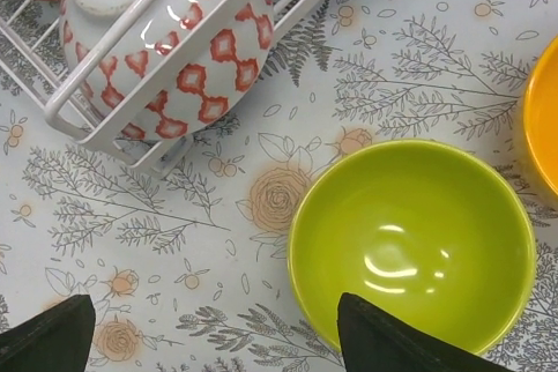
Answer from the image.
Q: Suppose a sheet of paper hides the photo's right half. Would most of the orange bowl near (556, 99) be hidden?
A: yes
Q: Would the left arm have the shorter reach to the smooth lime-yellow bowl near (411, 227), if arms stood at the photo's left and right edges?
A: no
